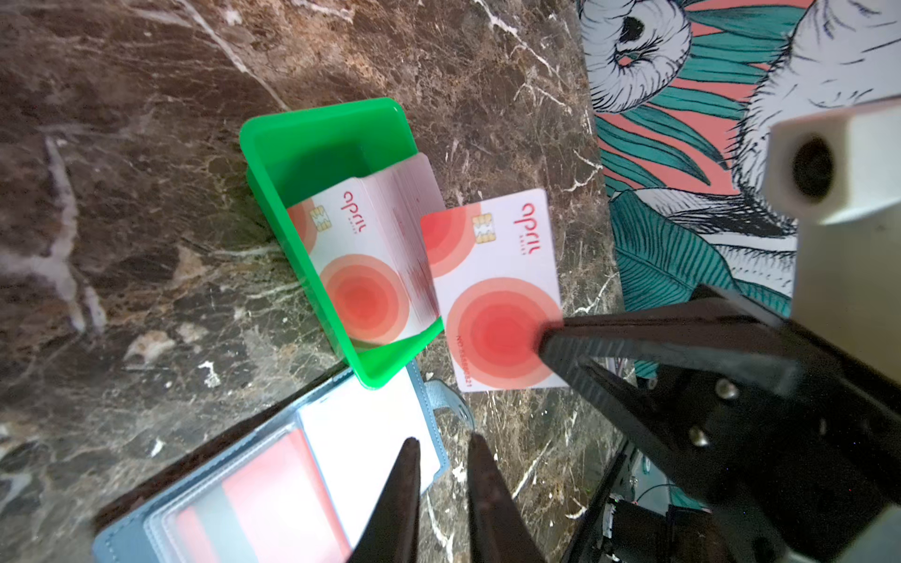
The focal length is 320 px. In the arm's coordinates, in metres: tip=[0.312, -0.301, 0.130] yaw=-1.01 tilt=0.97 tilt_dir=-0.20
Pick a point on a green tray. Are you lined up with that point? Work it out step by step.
Green tray: at (308, 149)
Going straight down, the gripper lands at: (300, 401)
Gap right in the picture ≈ -0.009 m (measured in the arm's xy plane; from this camera angle, the point appears right of the landing spot)
Gap up in the picture ≈ 0.128 m
Picture right, in the arm's axes = (cos(yaw), sin(yaw)) = (cos(-1.01), sin(-1.01)) = (0.532, -0.847)
Picture up, in the arm's axes = (-sin(yaw), cos(yaw)) = (0.847, 0.532)
Move = gap right * picture right + gap up * picture up = -0.009 * (0.532, -0.847) + 0.128 * (0.847, 0.532) = (0.104, 0.076) m
Goal = tip + move = (0.312, -0.301) + (0.104, 0.076) = (0.416, -0.225) m
Distance to move = sqrt(0.104^2 + 0.076^2) = 0.129 m
Lined up (within 0.02 m)? 0.129 >= 0.02, so no
